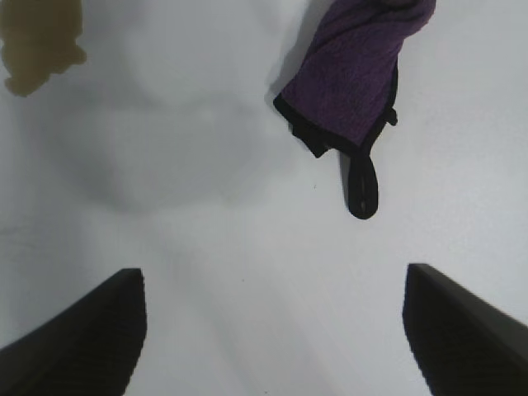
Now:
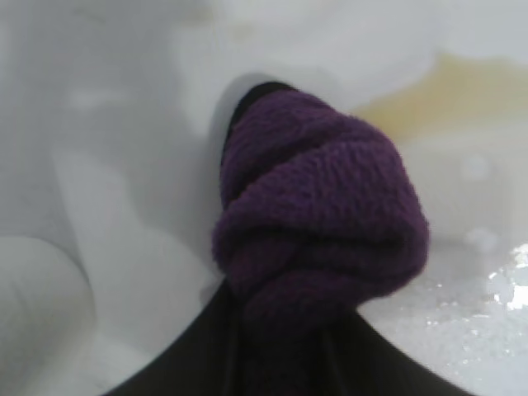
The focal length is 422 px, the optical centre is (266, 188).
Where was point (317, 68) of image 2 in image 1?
out of view
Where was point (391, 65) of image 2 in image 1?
out of view
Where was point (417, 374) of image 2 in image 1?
on the gripper
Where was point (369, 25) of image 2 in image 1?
out of view
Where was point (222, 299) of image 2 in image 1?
on the gripper
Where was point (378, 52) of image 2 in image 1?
out of view
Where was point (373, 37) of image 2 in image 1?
out of view
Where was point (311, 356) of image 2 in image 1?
on the gripper
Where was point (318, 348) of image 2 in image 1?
on the gripper
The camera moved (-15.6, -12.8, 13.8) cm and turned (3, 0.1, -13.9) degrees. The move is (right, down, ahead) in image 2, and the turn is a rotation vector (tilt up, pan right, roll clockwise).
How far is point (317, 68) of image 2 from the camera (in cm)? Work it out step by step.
Same point in image 1: out of view, so can't triangulate
Depth by eye ≈ 13.2 cm
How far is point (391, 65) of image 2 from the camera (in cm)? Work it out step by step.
Same point in image 1: out of view, so can't triangulate
Depth by eye ≈ 13.1 cm
